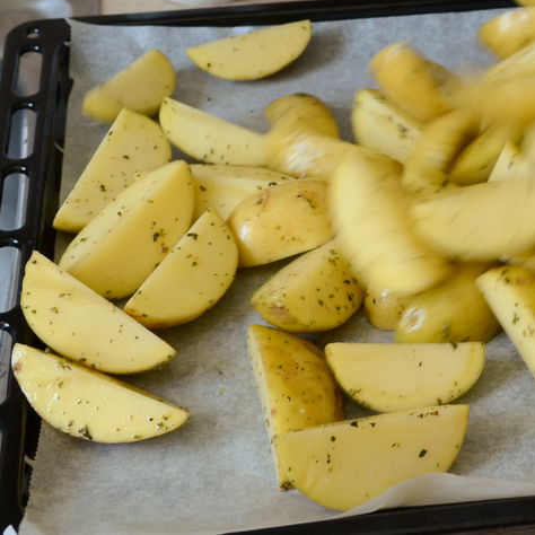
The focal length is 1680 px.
At its longest, the raw potato wedge at (370, 454) measures roughly 8.0 cm.
From the viewpoint of this photo, the raw potato wedge at (370, 454) is 71.4 cm away.
The raw potato wedge at (370, 454) is approximately 3.2 cm in width.
